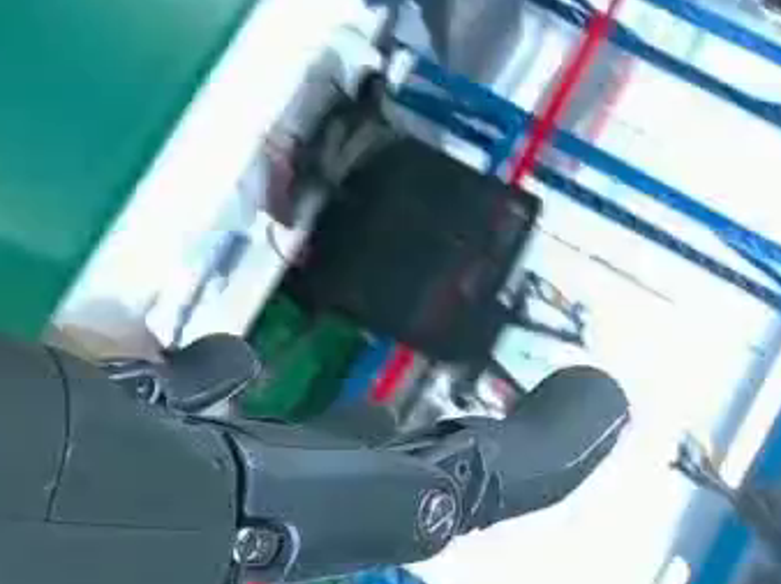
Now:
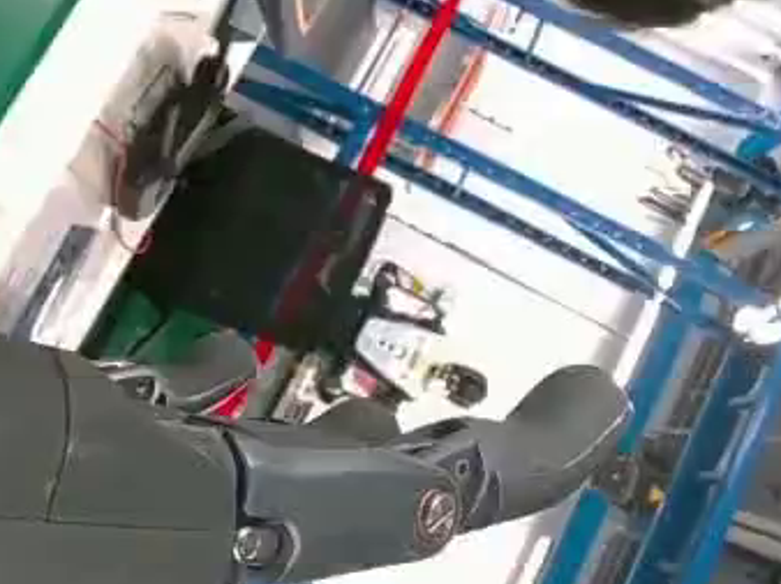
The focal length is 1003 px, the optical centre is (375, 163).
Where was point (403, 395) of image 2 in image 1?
hidden
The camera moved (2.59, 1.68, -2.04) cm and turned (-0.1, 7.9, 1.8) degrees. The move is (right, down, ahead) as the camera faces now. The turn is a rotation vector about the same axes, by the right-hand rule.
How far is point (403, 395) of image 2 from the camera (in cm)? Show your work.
In image 1: hidden, so can't triangulate
Depth ≈ 453.8 cm
